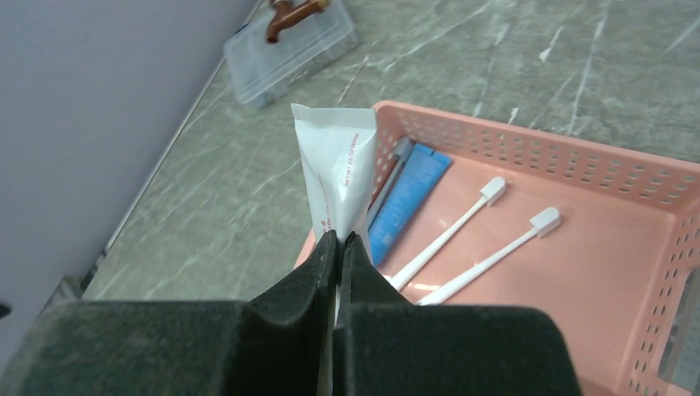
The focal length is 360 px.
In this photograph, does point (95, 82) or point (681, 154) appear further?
point (95, 82)

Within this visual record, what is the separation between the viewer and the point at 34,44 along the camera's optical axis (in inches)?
19.21

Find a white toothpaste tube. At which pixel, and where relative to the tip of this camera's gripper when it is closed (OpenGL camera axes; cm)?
(337, 165), offset (-0.1, 3.0, 1.7)

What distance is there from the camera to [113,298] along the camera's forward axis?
1.891 ft

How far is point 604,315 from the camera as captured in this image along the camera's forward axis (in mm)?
304

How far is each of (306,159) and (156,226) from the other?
54.3 centimetres

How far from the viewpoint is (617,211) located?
324mm

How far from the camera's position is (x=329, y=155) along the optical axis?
13.4 centimetres

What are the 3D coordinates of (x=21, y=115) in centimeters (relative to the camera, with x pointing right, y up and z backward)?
(-47.9, 11.5, -50.7)

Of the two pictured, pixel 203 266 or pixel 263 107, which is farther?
pixel 263 107

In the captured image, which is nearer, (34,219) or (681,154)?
(681,154)

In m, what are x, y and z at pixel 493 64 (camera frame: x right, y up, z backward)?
(0.163, 0.157, -0.424)

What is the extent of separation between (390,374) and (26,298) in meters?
0.826

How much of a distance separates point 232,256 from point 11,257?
0.384m

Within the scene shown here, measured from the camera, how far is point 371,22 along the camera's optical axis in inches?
20.69

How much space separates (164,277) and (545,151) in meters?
0.537

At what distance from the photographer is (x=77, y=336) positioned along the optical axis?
0.032 meters

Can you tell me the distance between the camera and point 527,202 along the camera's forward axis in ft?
1.175
